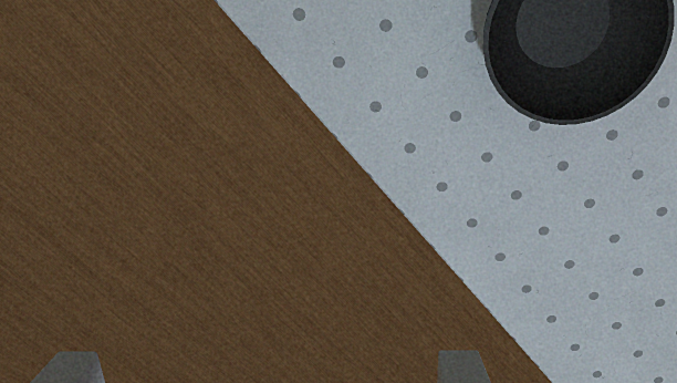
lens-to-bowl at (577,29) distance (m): 0.36
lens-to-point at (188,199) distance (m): 1.43
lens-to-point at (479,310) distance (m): 1.53
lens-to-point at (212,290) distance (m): 1.55
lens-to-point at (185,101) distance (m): 1.32
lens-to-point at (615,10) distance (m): 0.36
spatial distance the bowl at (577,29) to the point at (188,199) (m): 1.18
